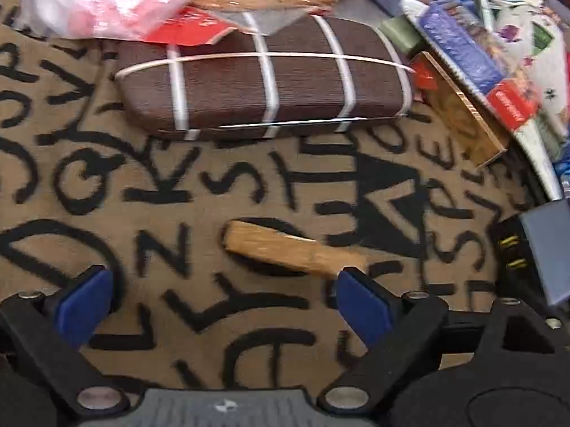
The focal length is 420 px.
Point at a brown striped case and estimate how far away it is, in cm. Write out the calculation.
Location: (326, 74)
Opposite edges: (259, 35), (268, 136)
Size in the image = √((268 - 259)² + (136 - 35)²) = 101 px
Actual size ≈ 4.1 cm
Depth = focal length × actual size / size in the image = 420 × 4.1 / 101 = 17.0 cm
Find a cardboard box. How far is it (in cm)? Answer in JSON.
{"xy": [473, 127], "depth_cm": 19.9}
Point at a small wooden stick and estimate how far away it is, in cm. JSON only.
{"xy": [254, 242], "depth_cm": 14.8}
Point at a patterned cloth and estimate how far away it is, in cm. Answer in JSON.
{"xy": [16, 175], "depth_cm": 14.5}
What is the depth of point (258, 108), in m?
0.16
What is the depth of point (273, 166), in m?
0.17
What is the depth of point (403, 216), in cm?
17.3
